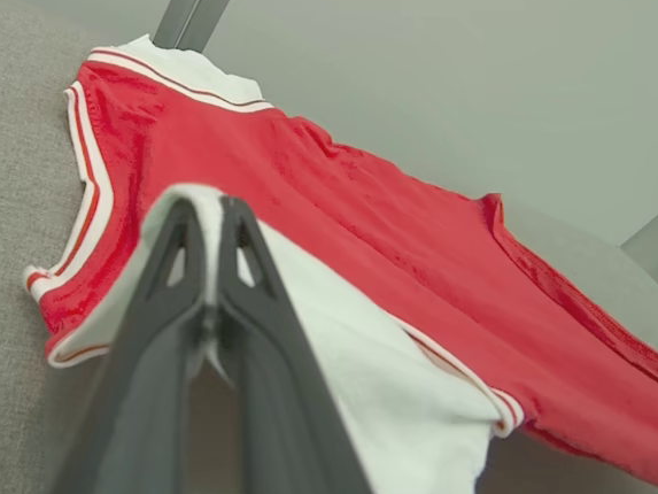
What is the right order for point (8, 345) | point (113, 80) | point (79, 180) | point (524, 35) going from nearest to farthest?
point (8, 345) < point (79, 180) < point (113, 80) < point (524, 35)

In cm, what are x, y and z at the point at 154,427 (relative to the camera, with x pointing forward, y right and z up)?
(6.3, -2.0, -2.1)

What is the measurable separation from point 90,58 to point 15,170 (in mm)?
136

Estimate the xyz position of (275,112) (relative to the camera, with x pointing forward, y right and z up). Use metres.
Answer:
(0.456, -0.043, 0.111)

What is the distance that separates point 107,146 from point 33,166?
0.157 feet

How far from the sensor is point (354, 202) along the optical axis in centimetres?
42.8

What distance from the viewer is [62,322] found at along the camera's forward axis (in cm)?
21.3

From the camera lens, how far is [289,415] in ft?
0.229

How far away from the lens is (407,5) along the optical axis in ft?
2.643

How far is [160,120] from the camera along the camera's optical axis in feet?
1.148

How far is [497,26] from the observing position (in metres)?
0.869

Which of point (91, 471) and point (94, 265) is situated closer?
point (91, 471)

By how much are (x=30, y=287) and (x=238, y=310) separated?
0.591ft

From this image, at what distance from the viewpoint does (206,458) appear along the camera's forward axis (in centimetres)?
22.6

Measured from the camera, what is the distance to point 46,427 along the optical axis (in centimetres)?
19.6

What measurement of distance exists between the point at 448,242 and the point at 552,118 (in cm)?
65.1

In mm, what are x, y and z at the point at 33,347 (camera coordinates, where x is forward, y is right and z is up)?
(210, -117, -42)

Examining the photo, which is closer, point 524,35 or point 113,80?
point 113,80

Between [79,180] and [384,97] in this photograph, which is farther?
[384,97]

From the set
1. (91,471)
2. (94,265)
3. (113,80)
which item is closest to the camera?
(91,471)

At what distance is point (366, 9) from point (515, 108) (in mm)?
325

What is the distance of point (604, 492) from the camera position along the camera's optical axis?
0.381m

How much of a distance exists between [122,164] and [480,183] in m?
0.871
